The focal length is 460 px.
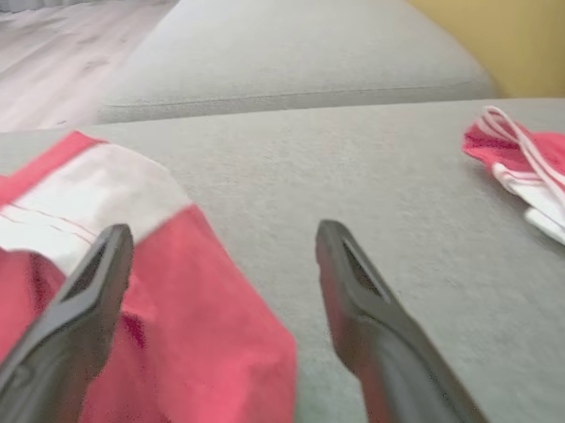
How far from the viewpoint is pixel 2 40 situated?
2.57m

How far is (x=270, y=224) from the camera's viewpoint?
274 mm

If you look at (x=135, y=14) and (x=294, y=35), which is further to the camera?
(x=135, y=14)

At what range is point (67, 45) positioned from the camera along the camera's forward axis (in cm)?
231.8

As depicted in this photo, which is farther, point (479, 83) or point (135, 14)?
point (135, 14)

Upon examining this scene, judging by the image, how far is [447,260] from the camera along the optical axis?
0.25m

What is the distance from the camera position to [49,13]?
3.24 m

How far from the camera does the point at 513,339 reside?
211mm

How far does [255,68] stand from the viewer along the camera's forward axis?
631 millimetres

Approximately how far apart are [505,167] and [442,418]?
25.2 cm

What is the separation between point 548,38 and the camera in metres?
0.58

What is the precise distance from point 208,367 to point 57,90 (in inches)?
73.20

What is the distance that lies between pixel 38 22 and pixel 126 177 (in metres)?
3.48

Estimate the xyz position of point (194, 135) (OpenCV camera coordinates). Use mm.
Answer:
(-76, -66, 392)

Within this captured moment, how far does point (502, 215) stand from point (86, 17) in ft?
11.01

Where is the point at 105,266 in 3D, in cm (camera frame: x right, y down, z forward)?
(-3.5, 1.1, 8.9)

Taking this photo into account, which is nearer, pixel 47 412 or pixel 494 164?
pixel 47 412

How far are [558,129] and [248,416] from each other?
362 millimetres

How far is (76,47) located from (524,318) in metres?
2.53

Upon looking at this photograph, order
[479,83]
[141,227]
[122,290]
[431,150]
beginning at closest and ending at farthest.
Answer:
1. [122,290]
2. [141,227]
3. [431,150]
4. [479,83]

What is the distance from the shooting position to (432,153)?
1.138ft

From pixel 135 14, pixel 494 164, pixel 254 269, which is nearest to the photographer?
pixel 254 269

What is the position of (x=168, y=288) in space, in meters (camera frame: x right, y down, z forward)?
(-0.037, 0.025, 0.148)
